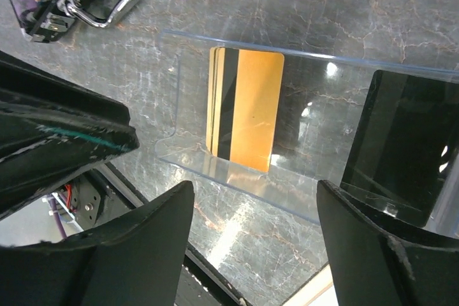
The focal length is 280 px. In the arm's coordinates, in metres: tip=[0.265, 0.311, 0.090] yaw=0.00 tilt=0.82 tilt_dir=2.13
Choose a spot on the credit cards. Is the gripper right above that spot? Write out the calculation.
Credit cards: pixel (243, 111)
Spot straight below the gripper: (307, 156)
Error right in the image ~ -0.041 m
Error up in the image ~ 0.035 m
Image right, in the arm's axes = (cos(yaw), sin(yaw)) = (cos(0.00), sin(0.00)) = (1.000, 0.000)
Image up, in the arm's axes = (-sin(yaw), cos(yaw)) = (0.000, 1.000)
Move = error right * image right + error up * image up = -0.041 * (1.000, 0.000) + 0.035 * (0.000, 1.000) = (-0.041, 0.035) m
New position = tip + move = (0.265, 0.311) + (-0.041, 0.035) = (0.224, 0.346) m
Length of the move = sqrt((-0.041)**2 + 0.035**2) = 0.054 m
Lined up (within 0.02 m)? 0.054 >= 0.02, so no
